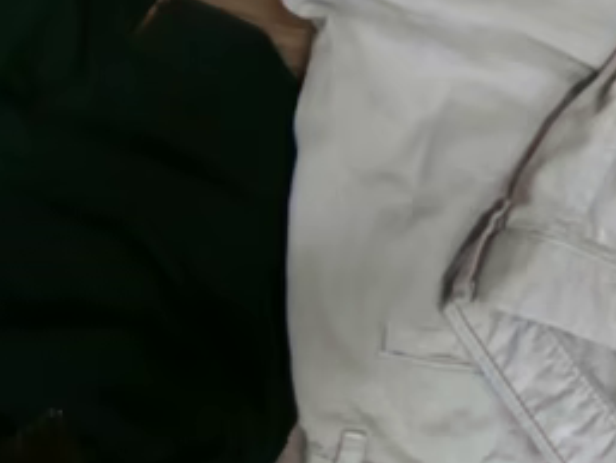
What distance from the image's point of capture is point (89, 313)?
1.263 feet

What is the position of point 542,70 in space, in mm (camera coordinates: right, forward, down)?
(118, 378, -81)

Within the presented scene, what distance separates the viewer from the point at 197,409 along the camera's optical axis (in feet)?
1.296

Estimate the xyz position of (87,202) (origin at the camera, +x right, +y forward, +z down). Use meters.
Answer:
(-0.098, 0.379, -0.014)

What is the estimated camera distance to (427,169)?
388 millimetres

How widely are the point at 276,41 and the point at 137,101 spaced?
0.234 feet

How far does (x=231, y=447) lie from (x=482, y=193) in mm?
175

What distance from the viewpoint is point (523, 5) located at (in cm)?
37.2

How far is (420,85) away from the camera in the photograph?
38.0 cm

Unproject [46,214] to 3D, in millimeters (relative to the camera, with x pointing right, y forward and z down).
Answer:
(-115, 378, -8)

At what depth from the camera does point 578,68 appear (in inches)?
14.76

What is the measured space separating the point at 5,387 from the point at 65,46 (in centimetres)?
15.6

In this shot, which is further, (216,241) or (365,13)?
(216,241)

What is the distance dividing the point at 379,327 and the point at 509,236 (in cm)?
8.4

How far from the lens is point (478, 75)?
38.1 centimetres

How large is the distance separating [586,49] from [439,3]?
0.080 metres

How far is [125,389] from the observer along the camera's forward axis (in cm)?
39.1

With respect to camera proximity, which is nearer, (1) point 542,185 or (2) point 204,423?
(1) point 542,185

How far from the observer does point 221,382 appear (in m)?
0.393

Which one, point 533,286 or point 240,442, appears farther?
point 240,442

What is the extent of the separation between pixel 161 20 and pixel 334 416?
0.207m
